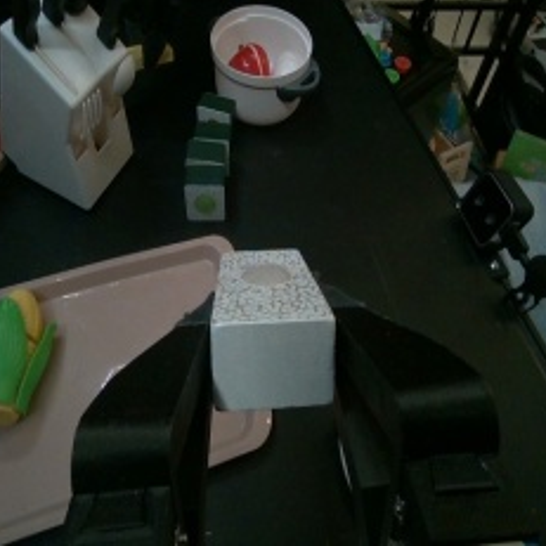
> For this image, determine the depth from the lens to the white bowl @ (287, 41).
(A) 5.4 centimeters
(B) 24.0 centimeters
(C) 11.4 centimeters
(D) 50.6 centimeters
(D)
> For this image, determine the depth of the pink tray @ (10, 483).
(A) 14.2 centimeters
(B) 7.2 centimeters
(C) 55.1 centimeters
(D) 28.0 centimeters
(D)
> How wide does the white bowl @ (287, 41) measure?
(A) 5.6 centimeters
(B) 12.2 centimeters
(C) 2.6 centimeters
(B)
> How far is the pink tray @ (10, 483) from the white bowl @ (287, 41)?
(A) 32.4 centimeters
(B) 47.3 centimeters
(B)
